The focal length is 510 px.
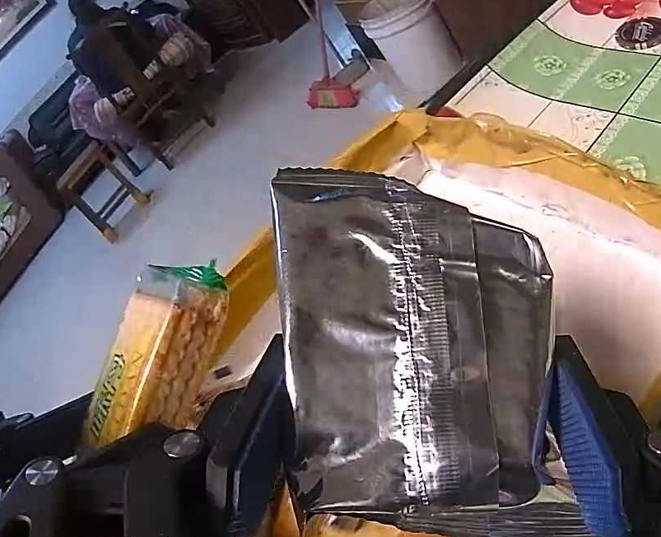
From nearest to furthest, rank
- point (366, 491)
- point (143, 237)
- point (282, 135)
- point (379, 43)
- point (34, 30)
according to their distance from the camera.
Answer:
point (366, 491) < point (379, 43) < point (282, 135) < point (143, 237) < point (34, 30)

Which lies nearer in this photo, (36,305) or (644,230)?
(644,230)

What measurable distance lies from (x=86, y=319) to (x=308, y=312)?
2636 millimetres

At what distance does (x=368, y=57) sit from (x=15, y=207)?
11.053 ft

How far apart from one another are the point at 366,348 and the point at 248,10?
3906 mm

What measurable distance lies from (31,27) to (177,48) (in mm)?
2410

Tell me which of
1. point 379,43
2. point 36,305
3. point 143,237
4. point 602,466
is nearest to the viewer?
point 602,466

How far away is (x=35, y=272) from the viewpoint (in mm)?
3570

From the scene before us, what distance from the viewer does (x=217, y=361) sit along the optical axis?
0.851 feet

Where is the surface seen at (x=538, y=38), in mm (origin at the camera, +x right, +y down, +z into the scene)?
(133, -151, 287)

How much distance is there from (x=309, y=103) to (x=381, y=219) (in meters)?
2.336

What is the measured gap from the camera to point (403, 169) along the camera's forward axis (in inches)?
10.41

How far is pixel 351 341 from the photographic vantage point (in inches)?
4.06

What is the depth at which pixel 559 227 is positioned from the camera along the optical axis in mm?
203

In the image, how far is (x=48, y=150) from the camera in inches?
158.01

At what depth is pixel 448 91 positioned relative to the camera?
31.5 centimetres

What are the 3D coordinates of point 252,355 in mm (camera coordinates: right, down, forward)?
(-42, 46, 263)

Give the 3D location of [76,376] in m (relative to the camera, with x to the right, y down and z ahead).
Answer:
(-1.188, 0.517, 2.112)

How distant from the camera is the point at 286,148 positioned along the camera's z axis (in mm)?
2221

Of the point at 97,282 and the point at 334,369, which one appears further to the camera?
the point at 97,282

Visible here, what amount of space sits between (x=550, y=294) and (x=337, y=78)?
2.321 metres

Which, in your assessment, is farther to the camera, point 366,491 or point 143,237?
point 143,237

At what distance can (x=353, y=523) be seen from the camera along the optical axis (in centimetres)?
14.1
